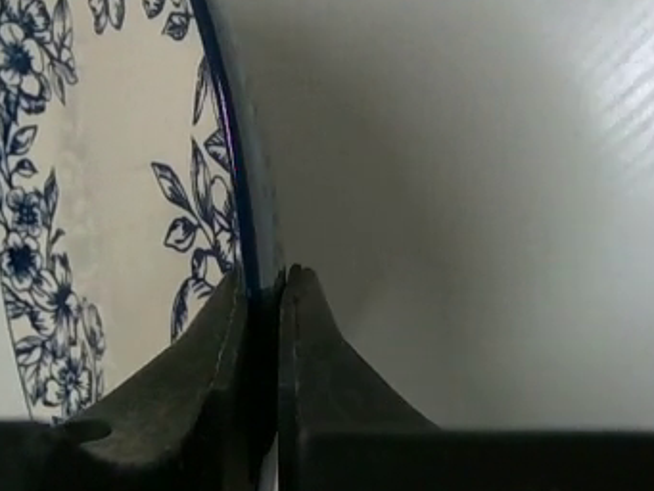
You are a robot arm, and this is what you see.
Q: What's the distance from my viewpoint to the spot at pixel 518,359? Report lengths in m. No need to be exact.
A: ~0.22 metres
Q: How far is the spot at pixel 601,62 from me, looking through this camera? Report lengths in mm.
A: ~196 millimetres
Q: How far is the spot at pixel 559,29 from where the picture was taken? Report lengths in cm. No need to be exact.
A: ~20 centimetres
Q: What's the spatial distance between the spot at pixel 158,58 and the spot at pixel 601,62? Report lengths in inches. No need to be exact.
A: ~4 inches
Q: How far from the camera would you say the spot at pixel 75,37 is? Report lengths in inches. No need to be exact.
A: ~8 inches
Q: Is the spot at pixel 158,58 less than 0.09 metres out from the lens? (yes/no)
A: No
